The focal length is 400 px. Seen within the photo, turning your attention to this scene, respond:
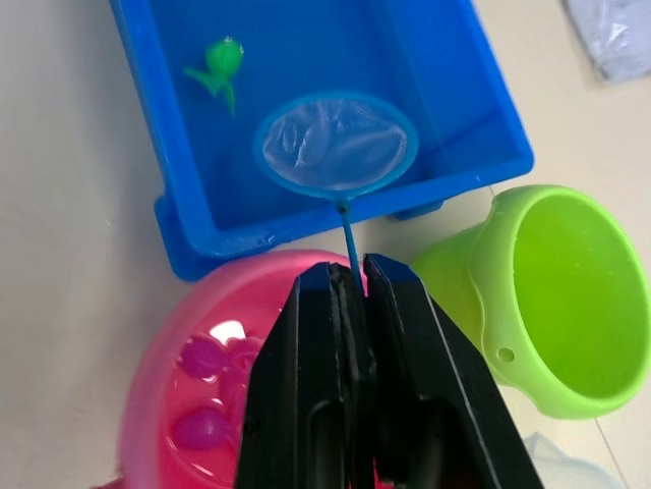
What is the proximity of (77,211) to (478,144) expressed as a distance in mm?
249

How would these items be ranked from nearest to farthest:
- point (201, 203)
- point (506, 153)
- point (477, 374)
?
point (477, 374) < point (201, 203) < point (506, 153)

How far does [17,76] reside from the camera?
0.207 m

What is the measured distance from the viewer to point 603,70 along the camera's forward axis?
440 millimetres

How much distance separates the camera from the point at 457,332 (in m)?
0.066

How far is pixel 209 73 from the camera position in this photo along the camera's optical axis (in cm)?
22.8

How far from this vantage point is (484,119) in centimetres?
26.5

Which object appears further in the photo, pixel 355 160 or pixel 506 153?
pixel 506 153

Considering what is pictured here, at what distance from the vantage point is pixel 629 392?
0.195 metres

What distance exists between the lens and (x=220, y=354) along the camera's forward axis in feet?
0.654

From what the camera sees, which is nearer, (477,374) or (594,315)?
(477,374)

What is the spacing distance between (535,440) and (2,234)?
349mm

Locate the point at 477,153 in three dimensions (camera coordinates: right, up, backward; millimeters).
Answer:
(105, 61, -275)

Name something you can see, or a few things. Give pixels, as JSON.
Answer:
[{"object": "pink bucket", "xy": [158, 409]}, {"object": "net", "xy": [336, 143]}]

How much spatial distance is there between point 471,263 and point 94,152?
8.14 inches

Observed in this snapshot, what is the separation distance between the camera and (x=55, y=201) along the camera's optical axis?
20.2 centimetres

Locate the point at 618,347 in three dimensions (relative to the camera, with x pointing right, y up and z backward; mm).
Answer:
(163, -59, -218)

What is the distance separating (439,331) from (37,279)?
0.205 meters
